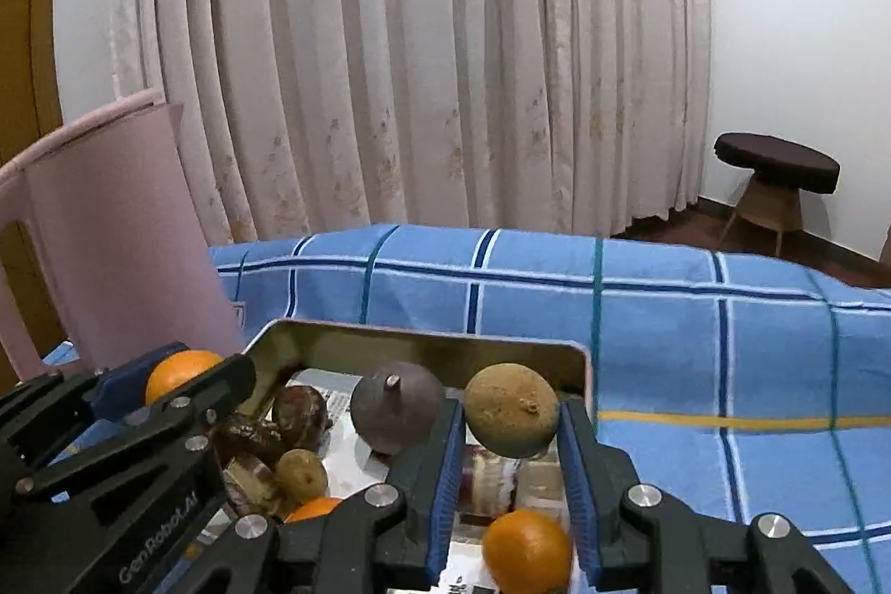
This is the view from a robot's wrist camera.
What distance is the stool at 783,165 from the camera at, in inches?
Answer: 57.6 in, roughly.
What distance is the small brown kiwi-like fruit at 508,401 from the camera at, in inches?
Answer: 4.3 in, roughly.
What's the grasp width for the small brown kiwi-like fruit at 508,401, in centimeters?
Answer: 2.4 cm, roughly.
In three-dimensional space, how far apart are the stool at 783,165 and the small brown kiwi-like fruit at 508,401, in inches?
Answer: About 73.1 in apart.
